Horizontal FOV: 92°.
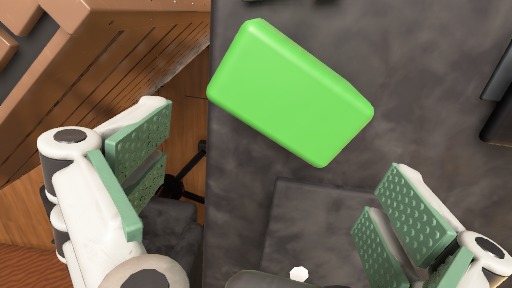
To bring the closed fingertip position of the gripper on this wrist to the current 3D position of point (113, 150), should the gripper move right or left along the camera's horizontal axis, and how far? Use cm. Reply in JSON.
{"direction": "left", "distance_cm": 5.4}

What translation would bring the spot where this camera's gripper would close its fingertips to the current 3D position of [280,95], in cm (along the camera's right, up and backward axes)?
(1.3, 5.7, -8.1)

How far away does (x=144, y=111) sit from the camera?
0.335 ft

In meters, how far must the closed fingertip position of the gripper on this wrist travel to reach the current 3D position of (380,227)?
0.062

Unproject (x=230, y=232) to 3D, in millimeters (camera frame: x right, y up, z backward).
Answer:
(-45, -156, -439)

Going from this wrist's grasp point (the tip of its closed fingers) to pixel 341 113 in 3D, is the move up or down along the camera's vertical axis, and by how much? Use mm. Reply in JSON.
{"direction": "up", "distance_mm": 42}

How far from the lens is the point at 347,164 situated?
357 millimetres

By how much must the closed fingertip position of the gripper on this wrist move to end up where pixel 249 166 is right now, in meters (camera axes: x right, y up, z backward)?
(-0.017, -0.018, -0.237)

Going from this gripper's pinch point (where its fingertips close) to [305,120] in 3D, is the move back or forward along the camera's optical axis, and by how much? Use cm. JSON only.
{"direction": "forward", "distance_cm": 9.0}

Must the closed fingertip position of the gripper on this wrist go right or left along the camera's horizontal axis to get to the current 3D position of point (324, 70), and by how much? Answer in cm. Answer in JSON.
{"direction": "right", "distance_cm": 5.0}

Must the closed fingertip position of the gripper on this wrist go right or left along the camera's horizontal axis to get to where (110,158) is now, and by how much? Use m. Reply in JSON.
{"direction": "left", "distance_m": 0.056}

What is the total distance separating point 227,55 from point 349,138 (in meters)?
0.132

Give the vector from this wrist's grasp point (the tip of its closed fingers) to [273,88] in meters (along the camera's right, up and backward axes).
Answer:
(0.007, 0.063, -0.079)

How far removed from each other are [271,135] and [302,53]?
0.077m

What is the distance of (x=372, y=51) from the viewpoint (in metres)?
0.286

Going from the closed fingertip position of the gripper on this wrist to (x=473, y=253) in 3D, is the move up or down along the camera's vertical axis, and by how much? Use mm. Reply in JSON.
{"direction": "down", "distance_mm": 19}

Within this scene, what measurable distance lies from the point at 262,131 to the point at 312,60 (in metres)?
0.077

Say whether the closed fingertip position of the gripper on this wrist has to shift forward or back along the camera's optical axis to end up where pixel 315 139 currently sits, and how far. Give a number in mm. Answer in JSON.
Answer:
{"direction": "forward", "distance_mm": 98}

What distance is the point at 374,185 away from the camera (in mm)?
370

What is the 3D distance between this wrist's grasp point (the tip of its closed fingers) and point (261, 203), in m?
0.280
